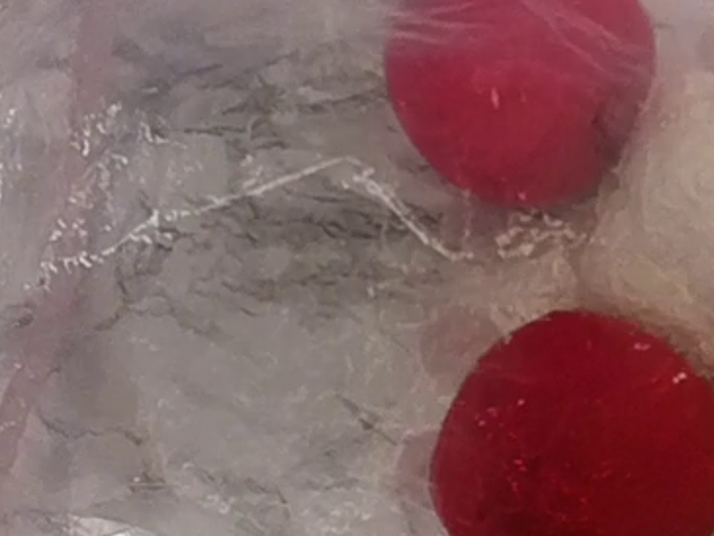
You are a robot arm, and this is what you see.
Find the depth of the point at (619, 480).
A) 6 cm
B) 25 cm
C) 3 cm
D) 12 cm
D
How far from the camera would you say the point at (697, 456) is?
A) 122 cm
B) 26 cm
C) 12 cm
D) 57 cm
C
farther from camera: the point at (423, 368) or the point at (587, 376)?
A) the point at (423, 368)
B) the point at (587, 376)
A
